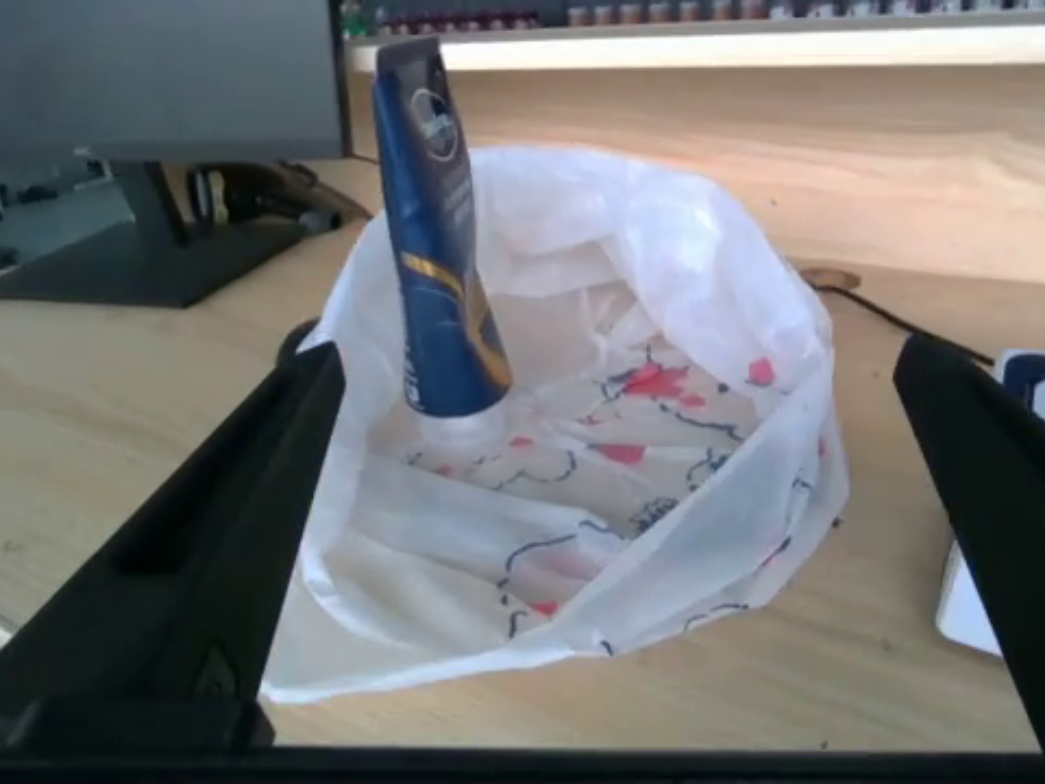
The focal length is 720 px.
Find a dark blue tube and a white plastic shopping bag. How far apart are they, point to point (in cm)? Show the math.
Dark blue tube: at (440, 249), depth ≈ 32.1 cm
White plastic shopping bag: at (728, 471), depth ≈ 29.9 cm
Gap in the image plane ≈ 15.7 cm
Depth gap = 32.1 - 29.9 = 2.2 cm
Distance = √(gap in the image plane² + depth gap²) = √(15.7² + 2.2²) = 15.9 cm
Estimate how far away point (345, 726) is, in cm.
26.0
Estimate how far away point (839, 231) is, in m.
0.563
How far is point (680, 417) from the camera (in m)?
0.400
